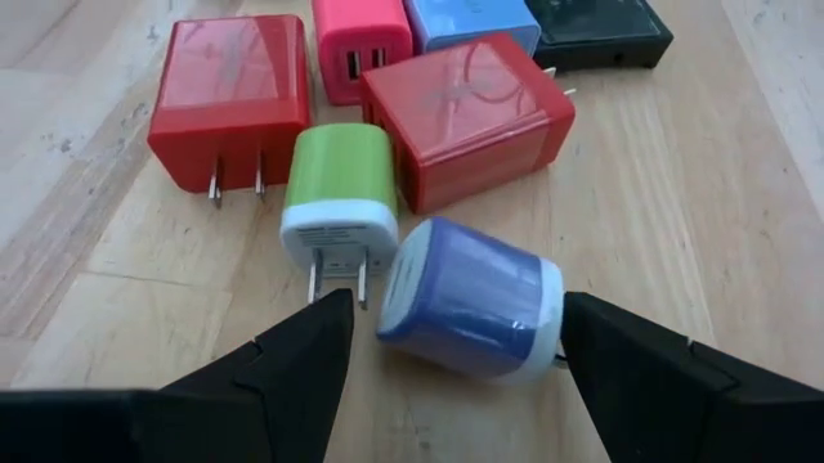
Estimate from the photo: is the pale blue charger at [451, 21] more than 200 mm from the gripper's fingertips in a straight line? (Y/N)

N

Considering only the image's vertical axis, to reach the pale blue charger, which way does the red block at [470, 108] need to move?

up

